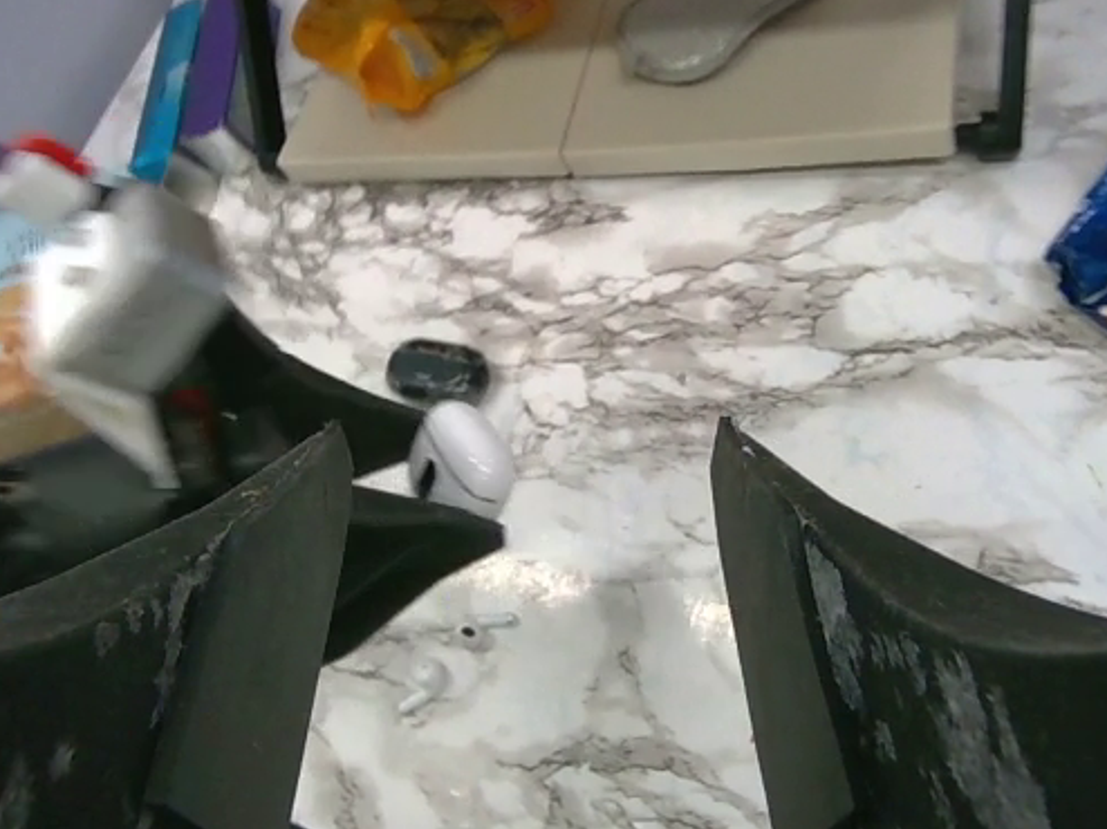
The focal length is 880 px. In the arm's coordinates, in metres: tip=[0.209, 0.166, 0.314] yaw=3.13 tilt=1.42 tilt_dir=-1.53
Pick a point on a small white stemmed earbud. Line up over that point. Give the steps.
Small white stemmed earbud: pixel (460, 460)
Spot straight below the gripper: (780, 705)
Gap right in the picture ≈ -0.085 m
Gap up in the picture ≈ 0.068 m
Picture right, in the arm's axes = (cos(yaw), sin(yaw)) = (cos(3.13), sin(3.13)) = (-1.000, 0.012)
Picture up, in the arm's axes = (-sin(yaw), cos(yaw)) = (-0.012, -1.000)
Move = gap right × picture right + gap up × picture up = -0.085 × (-1.000, 0.012) + 0.068 × (-0.012, -1.000) = (0.084, -0.069) m
Target = tip + move = (0.209, 0.166) + (0.084, -0.069) = (0.293, 0.097) m
Length of the move = √(0.084² + (-0.069)²) = 0.109 m
Already lined up (within 0.02 m)? 0.109 ≥ 0.02, so no
